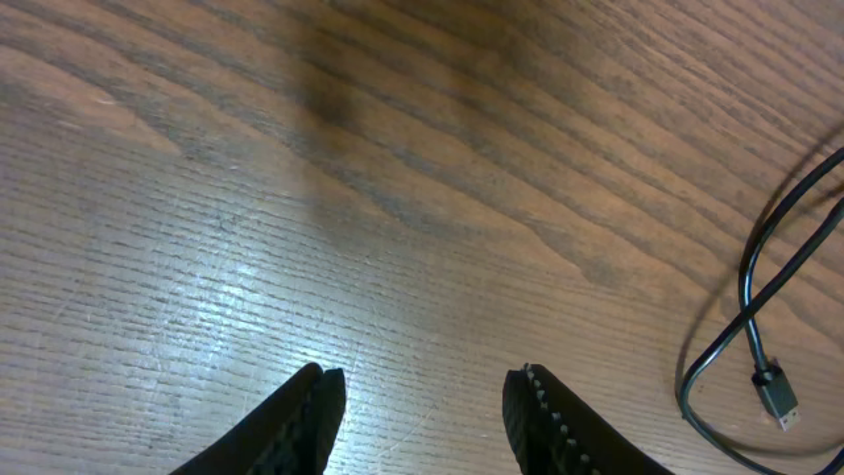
distance, fingertips to the small plug at x=772, y=384: 231 mm
